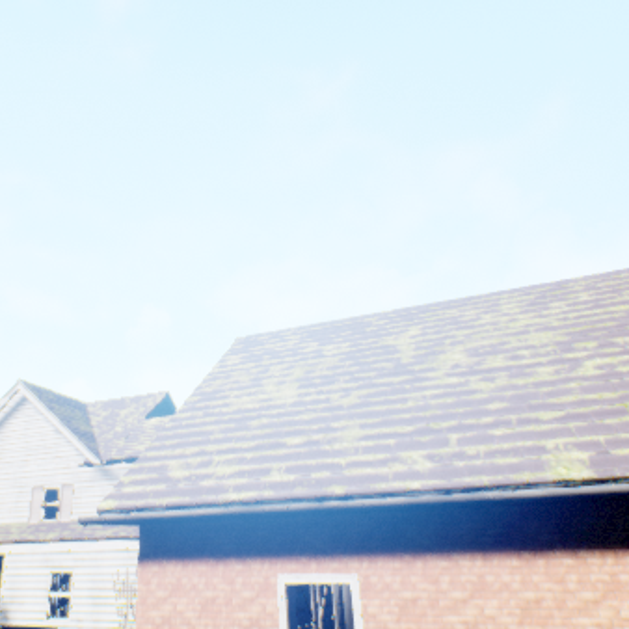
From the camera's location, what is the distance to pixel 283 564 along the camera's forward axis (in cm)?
777

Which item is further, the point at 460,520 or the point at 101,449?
the point at 101,449

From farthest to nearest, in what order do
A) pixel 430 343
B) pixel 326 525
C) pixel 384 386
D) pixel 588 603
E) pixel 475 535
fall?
pixel 430 343, pixel 384 386, pixel 326 525, pixel 475 535, pixel 588 603

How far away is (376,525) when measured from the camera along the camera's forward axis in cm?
762

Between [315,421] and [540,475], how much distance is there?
3.49 metres

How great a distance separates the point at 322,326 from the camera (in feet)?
46.6

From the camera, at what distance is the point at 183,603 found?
7.94 meters

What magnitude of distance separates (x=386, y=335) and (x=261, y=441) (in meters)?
4.23

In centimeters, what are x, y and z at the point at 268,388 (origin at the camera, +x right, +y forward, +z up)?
(-93, 1138, -140)

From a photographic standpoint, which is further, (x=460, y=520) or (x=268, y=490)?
(x=268, y=490)

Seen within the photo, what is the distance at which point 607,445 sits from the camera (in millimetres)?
7439

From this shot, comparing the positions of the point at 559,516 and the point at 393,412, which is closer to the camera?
the point at 559,516

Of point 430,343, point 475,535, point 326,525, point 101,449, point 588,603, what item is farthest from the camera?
point 101,449

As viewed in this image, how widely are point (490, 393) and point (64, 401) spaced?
2707 cm

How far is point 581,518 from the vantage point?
709 centimetres

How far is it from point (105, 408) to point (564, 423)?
93.3 ft

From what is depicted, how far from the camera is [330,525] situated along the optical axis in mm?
7774

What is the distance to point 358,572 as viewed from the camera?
295 inches

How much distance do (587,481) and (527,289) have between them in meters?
6.80

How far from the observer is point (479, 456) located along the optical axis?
25.4 ft

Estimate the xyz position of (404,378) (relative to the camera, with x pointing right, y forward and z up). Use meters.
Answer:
(1.43, 10.40, -1.07)

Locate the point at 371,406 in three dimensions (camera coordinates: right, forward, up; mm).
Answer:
(818, 9684, -1443)

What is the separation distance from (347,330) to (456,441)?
18.4 ft
